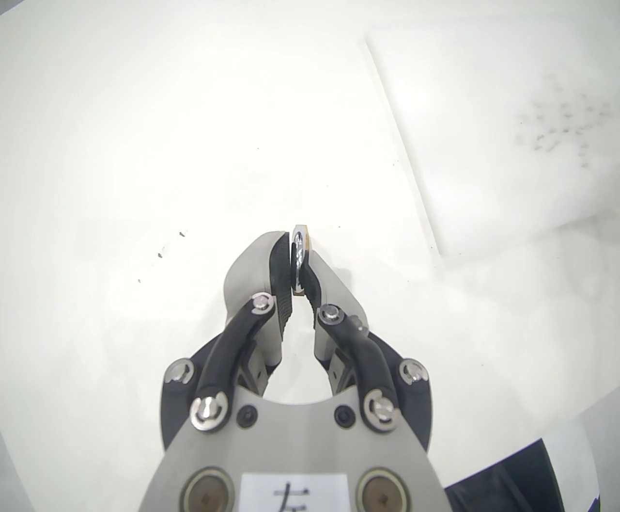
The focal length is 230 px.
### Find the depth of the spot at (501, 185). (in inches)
It's 7.0 inches away.

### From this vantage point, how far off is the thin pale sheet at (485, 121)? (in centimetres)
Depth: 18.2 centimetres.

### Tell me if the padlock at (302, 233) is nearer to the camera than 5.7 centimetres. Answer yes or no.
No

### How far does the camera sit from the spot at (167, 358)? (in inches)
7.0 inches, roughly.

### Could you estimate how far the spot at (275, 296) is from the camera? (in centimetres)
9.8 centimetres, roughly.

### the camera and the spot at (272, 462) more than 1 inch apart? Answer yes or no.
Yes

